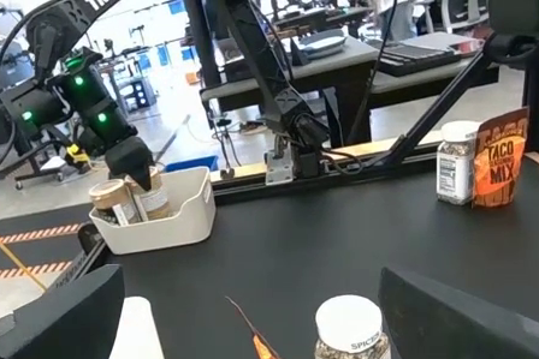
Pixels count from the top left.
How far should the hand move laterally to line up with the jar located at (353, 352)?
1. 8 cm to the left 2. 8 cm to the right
2. 8 cm to the right
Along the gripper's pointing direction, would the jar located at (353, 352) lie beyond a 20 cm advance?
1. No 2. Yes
1. No
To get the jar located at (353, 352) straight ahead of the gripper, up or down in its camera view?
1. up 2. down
2. down
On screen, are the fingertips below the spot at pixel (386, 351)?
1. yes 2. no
2. no
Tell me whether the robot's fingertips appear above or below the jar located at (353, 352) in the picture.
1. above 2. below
1. above
